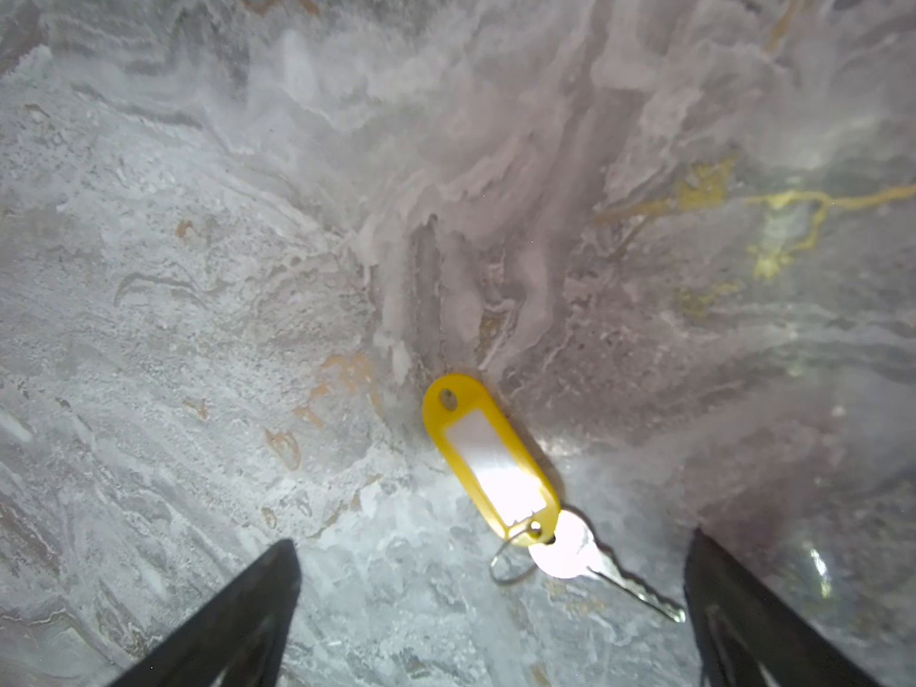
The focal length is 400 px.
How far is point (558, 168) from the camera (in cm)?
8.6
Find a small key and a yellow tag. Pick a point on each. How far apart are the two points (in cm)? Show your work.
Small key: pixel (572, 558), depth ≈ 10.9 cm
Yellow tag: pixel (500, 476), depth ≈ 11.0 cm
Difference in the image plane ≈ 2.8 cm
Depth difference = 11.0 − 10.9 = 0.1 cm
Total distance = √(difference in the image plane² + depth difference²) = √(2.8² + 0.1²) = 2.8 cm
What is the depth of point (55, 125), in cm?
14.0
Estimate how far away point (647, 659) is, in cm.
10.9
